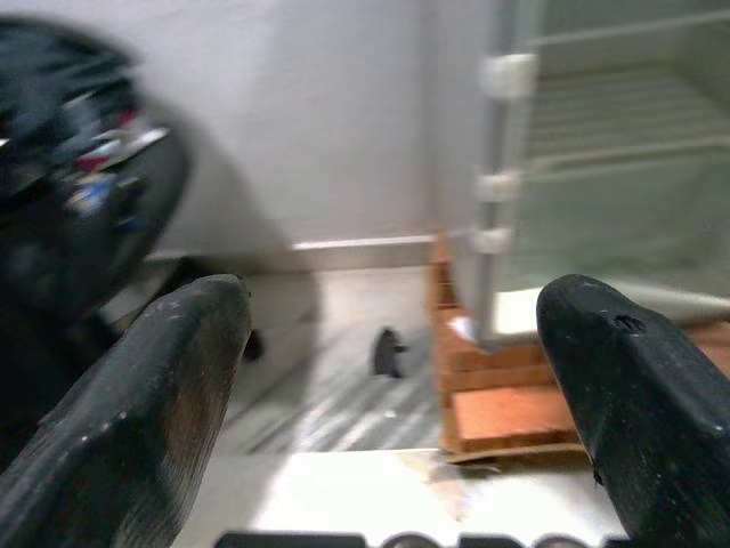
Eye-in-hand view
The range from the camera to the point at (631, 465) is 7.0 centimeters.
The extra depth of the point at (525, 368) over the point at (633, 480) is 75.5 centimeters.
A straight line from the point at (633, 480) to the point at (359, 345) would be 98.6 centimeters long.
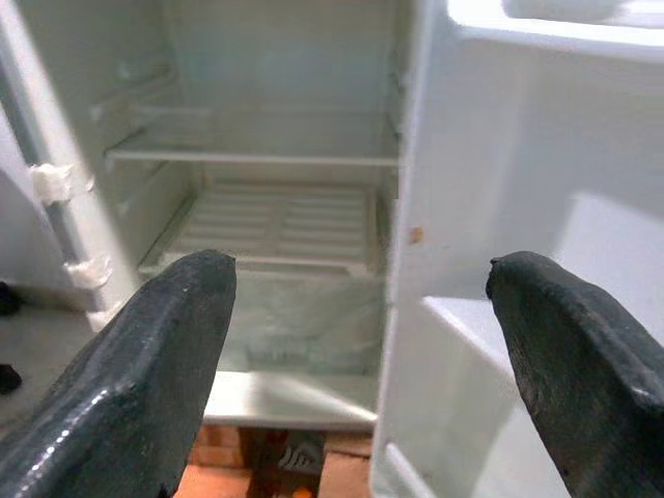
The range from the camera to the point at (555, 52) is 22.8 centimeters.
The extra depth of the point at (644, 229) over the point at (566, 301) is 18.0 centimeters.
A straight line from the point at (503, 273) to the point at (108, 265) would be 54.3 centimeters long.
